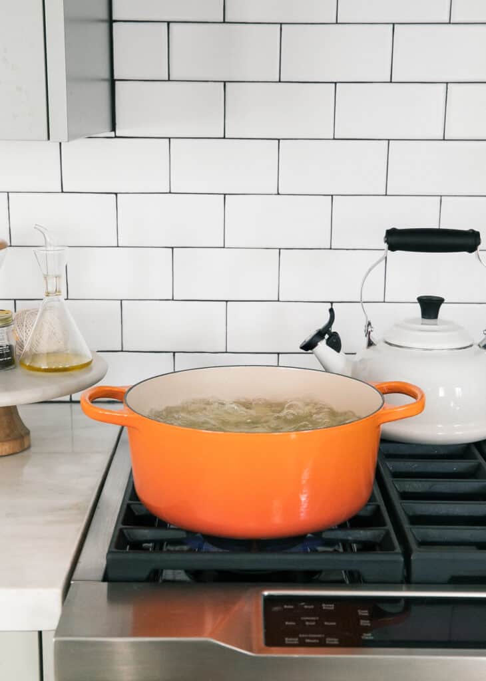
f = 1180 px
Input: Can the hand, opened 0.018 meters, get around the black spout cap near (323,335)?
Output: nope
Input: Which is farther away in this picture, the black stove grate near (253,558) or the black spout cap near (323,335)? Tell me briefly.
Output: It would be the black spout cap.
Input: Of the two, the kettle lid near (429,330) and the orange dutch oven pot near (253,459), which is closest to the camera? Tell me briefly.
Output: Going with the orange dutch oven pot.
Input: How much does the orange dutch oven pot near (253,459) measure along its longest side? (Unit: meters) Tell me briefly.
Output: That's around 0.35 meters.
